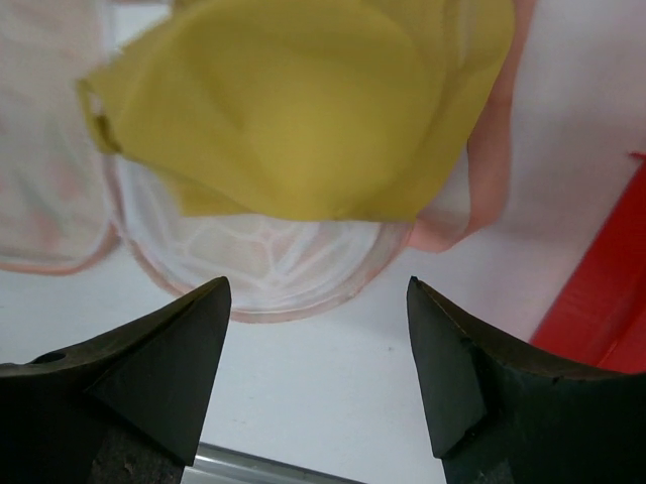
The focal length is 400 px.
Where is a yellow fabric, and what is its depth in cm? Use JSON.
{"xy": [297, 110], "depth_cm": 17.0}
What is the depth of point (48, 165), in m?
0.242
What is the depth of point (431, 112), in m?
0.161
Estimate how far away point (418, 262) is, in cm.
24.8
